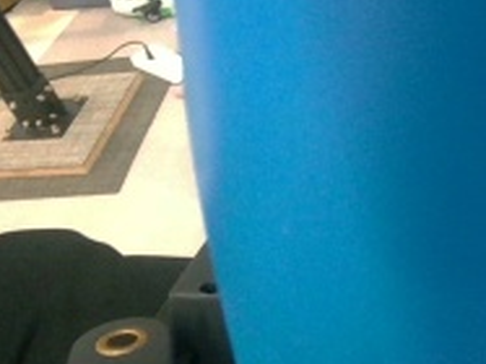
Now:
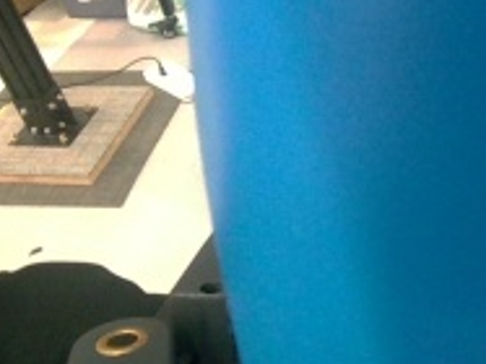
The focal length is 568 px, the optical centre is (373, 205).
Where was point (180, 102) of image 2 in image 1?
[170, 85]
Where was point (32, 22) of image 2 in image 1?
[15, 17]
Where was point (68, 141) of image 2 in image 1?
[60, 132]
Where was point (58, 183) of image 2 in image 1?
[54, 175]
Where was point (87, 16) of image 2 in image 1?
[70, 7]
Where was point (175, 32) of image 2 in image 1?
[160, 15]
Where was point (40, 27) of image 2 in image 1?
[24, 22]
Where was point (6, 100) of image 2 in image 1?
out of view
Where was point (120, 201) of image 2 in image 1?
[117, 187]
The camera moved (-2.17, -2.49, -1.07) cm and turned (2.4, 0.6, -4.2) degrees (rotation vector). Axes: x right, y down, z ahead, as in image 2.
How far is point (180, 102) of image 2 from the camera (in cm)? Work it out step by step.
In image 1: (170, 85)
Lens distortion: small
Corrected for the turn = (170, 85) rotated by (-2.4, -0.6, 4.2) degrees = (173, 95)
Disparity in x = 173 − 180 = -7 px, too small to triangulate
Estimated depth ≈ 197.2 cm
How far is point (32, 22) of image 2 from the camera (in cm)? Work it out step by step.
In image 1: (15, 17)
Lens distortion: small
Corrected for the turn = (15, 17) rotated by (-2.4, -0.6, 4.2) degrees = (25, 16)
Disparity in x = 25 − 32 = -7 px, too small to triangulate
Estimated depth ≈ 283.7 cm
